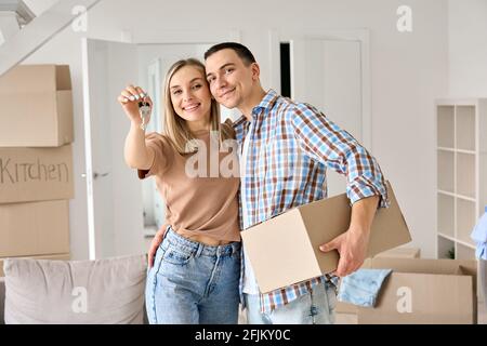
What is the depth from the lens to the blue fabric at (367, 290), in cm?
442.6
